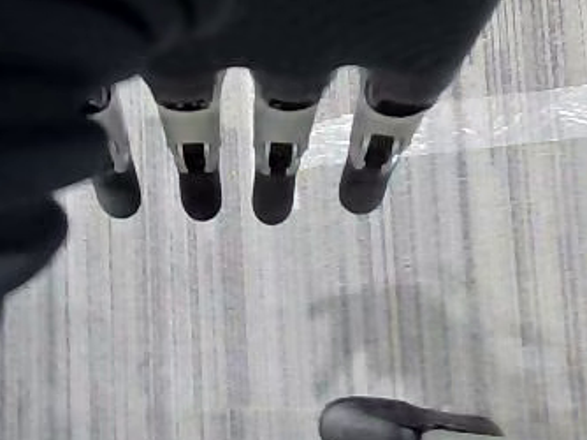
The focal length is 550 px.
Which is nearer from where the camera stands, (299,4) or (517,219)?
(299,4)

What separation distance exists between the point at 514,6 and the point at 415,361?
0.37 meters

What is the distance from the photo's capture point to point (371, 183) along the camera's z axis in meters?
0.21

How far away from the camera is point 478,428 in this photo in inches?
20.94

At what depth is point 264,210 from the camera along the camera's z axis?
0.21 m

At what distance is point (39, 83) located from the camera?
5.7 cm

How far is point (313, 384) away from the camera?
60.2cm

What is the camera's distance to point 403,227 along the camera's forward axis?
60.8 centimetres

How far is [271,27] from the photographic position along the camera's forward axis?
0.278 ft

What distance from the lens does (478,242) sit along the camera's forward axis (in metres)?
0.60

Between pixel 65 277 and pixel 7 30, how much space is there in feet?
2.12

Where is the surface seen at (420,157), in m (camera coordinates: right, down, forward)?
(0.129, -0.062, 0.615)

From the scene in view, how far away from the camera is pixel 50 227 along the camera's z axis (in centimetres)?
6.7

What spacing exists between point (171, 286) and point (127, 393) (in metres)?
0.14

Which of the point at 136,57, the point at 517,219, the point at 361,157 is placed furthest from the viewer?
the point at 517,219

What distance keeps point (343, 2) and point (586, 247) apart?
0.58 m

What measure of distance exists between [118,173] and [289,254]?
17.29 inches

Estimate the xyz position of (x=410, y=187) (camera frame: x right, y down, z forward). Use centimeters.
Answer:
(11.9, -3.2, 61.3)

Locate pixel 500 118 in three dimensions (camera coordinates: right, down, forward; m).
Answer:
(0.203, -0.098, 0.611)

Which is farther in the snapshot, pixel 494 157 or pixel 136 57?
pixel 494 157

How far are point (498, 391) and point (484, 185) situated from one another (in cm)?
20.9

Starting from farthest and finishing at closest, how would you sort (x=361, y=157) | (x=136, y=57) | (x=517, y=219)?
(x=517, y=219)
(x=361, y=157)
(x=136, y=57)

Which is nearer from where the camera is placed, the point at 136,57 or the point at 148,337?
the point at 136,57
